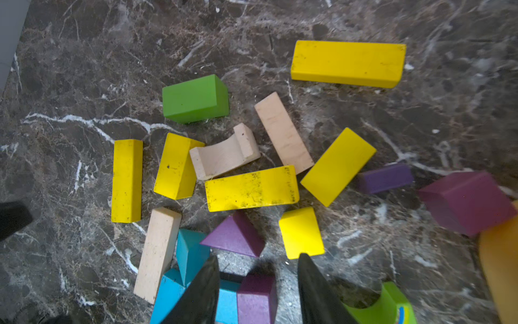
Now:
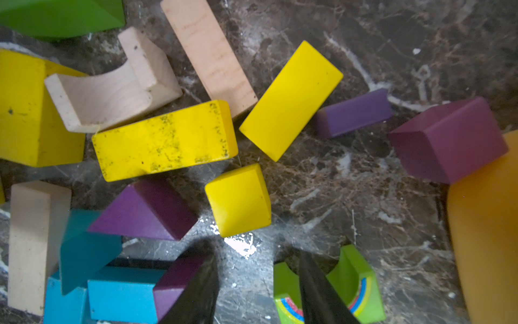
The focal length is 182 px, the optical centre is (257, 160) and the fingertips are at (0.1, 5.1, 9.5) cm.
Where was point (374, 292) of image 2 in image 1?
[412, 320]
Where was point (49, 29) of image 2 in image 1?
[188, 118]
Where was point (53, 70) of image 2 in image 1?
[194, 144]
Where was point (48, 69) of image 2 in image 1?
[191, 144]
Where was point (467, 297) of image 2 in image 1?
out of view
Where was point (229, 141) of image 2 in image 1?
[295, 191]
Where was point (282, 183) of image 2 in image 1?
[330, 223]
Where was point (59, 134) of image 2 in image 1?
[188, 180]
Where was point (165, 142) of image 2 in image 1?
[252, 189]
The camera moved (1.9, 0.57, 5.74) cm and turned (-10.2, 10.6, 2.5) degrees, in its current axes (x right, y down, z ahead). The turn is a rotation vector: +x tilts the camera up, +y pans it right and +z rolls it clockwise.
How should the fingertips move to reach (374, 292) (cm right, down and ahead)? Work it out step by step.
In image 1: (412, 320)
Lens distortion: small
With the camera's turn undone = (412, 320) rotated by (10.2, -10.6, -2.5) degrees = (353, 251)
Parallax in y = 251 − 292 = -41 px
Pixels from centre = 251 − 160 = 91 px
Depth = (focal length × move down − pixels from centre × move ahead) ÷ parallax = (182 × 0.57 − 91 × 5.74) ÷ (-41) = (103.74 − 522.34) ÷ (-41) = -418.6 ÷ (-41) = 10.2 cm
Right of the camera ≈ 6.6 cm
Down from the camera ≈ 6.9 cm
Offset = (right, down, depth) − fingertips = (6.6, 6.9, 10.2) − (0.1, 5.1, 9.5) = (6.5, 1.8, 0.7) cm
Between the fingers? no
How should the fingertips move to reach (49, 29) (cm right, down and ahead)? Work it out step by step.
In image 1: (188, 118)
Lens distortion: small
With the camera's turn undone = (188, 118) rotated by (10.2, -10.6, -2.5) degrees = (137, 80)
Parallax in x = 137 − 49 = 88 px
Pixels from centre = 137 − 257 = -120 px
Depth = (focal length × move right − pixels from centre × move ahead) ÷ parallax = (182 × 1.9 − (-120) × 5.74) ÷ 88 = (345.8 − (-688.8)) ÷ 88 = 1034.6 ÷ 88 = 11.8 cm
Right of the camera ≈ -13.6 cm
Down from the camera ≈ -8.0 cm
Offset = (right, down, depth) − fingertips = (-13.6, -8.0, 11.8) − (0.1, 5.1, 9.5) = (-13.7, -13.1, 2.3) cm
Between the fingers? no
